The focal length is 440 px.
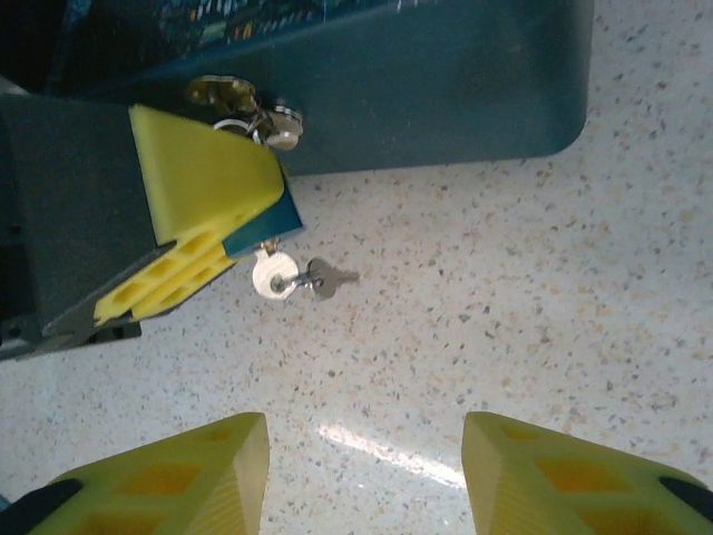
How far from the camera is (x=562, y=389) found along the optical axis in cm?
16.3

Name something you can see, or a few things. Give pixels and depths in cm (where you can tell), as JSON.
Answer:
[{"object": "key", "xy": [324, 280]}, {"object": "tin", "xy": [446, 78], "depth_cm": 10.3}]

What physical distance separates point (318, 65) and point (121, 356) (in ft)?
0.849

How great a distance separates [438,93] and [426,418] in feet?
0.443

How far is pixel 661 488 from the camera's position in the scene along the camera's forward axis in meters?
0.061

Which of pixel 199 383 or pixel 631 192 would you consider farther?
pixel 199 383

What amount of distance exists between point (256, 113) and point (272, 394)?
153mm

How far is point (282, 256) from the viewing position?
134mm

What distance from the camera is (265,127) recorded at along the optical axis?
0.125 metres

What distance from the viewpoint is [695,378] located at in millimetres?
144

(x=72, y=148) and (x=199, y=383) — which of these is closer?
(x=72, y=148)

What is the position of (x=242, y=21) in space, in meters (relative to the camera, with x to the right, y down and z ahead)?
(-0.028, -0.061, 0.105)

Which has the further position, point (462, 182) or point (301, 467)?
point (301, 467)

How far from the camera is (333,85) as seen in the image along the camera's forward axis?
4.39 inches

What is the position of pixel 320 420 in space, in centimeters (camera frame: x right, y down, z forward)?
(-1.9, 7.3, 21.5)

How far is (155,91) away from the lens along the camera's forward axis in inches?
5.03

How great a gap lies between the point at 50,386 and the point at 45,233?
29.7 cm

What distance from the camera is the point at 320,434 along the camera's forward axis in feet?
0.705
